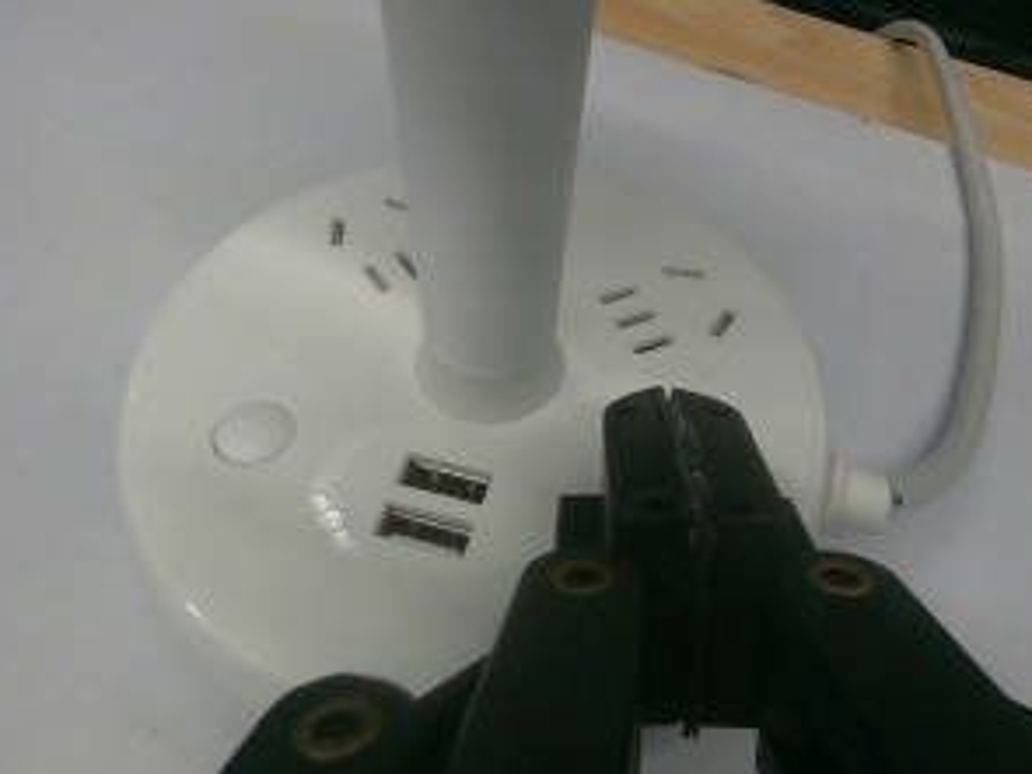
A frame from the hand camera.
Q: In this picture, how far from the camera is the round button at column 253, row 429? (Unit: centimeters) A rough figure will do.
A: ~12 centimeters
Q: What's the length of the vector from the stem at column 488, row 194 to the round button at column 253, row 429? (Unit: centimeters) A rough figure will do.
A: ~6 centimeters
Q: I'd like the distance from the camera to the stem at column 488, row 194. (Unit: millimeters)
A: ~89 millimeters
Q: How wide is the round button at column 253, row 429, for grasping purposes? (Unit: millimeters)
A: ~13 millimeters
